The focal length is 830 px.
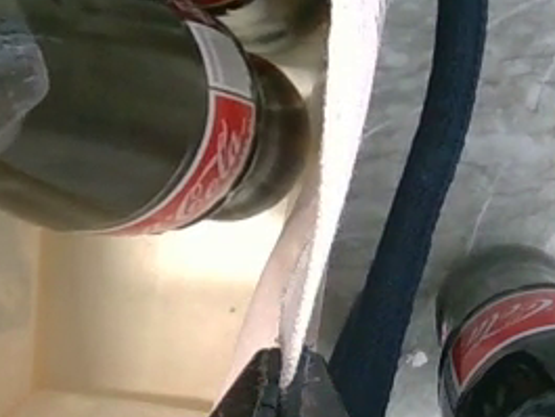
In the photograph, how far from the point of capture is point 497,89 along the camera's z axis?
356 mm

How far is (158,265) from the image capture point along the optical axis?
1.268 feet

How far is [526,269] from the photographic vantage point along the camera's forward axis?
308 millimetres

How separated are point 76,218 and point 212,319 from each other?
8.21 inches

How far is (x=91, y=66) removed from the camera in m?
0.17

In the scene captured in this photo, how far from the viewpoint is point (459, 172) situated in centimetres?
36.1

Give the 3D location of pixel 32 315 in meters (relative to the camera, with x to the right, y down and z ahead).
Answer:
(-0.115, 0.051, 0.390)

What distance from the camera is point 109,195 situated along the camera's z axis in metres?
0.18

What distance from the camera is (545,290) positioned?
23.3 cm

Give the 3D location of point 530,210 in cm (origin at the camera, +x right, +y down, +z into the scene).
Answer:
(11.1, 0.1, 35.7)

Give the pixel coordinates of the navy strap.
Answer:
(445, 89)

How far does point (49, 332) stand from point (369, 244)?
0.521 ft

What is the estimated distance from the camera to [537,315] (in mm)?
208

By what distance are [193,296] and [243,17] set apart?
0.16 meters

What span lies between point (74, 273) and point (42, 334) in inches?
1.32
